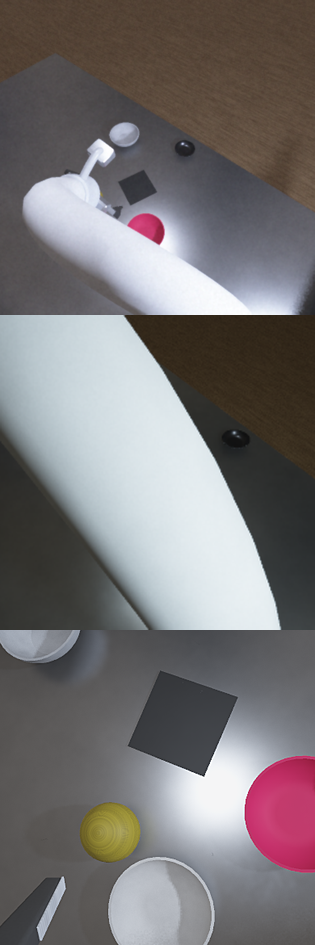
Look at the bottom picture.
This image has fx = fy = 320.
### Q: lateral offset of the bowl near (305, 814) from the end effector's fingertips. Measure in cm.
13.2 cm right.

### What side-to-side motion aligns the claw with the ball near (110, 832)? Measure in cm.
7.8 cm left.

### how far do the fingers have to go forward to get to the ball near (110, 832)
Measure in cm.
18.5 cm.

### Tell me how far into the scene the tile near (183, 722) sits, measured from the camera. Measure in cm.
39.3 cm.

